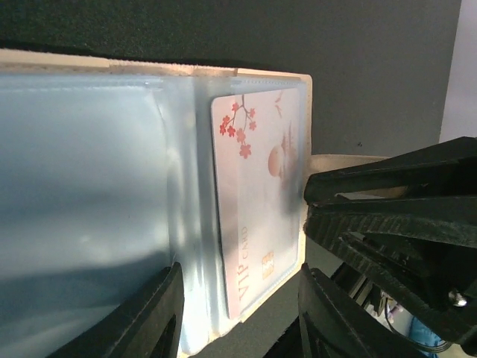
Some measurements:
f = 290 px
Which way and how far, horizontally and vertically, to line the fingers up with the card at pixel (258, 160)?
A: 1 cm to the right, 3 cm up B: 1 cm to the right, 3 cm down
A
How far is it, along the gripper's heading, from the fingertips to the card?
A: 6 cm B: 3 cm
B
